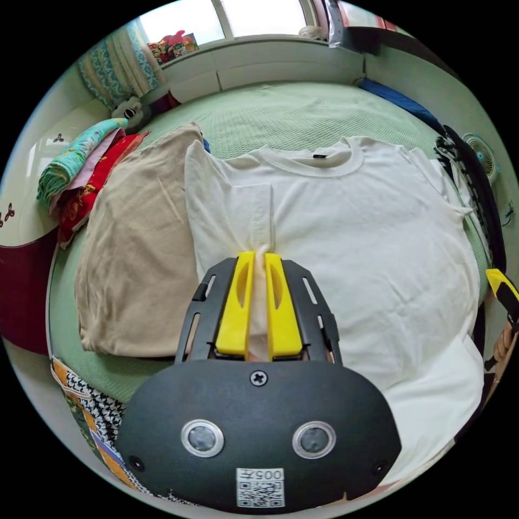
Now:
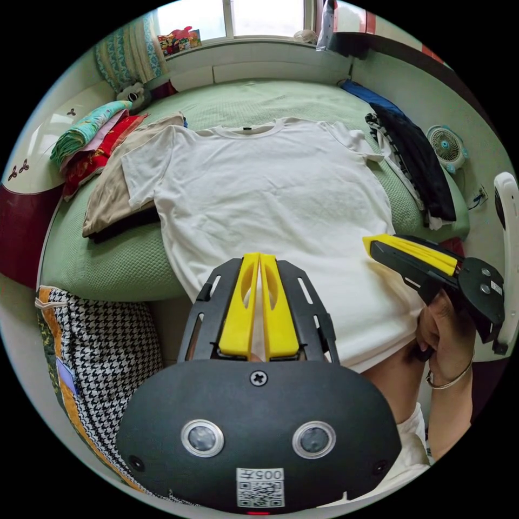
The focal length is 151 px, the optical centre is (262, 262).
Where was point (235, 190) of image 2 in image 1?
[344, 309]
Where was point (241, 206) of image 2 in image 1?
[358, 342]
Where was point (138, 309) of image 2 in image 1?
hidden
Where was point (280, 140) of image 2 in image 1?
[374, 182]
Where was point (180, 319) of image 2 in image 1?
hidden
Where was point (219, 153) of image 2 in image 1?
[288, 210]
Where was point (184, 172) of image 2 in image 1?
hidden
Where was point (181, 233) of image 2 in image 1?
hidden
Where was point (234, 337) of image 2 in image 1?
moved
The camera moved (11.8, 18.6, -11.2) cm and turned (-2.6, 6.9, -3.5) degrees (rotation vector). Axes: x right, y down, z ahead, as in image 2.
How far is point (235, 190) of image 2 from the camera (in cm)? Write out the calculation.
Match in image 1: (344, 309)
Lens distortion: too large to triangulate
Depth by eye ≈ 26.7 cm
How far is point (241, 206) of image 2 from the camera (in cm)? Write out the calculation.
Match in image 1: (358, 342)
Lens distortion: too large to triangulate
Depth by eye ≈ 25.8 cm
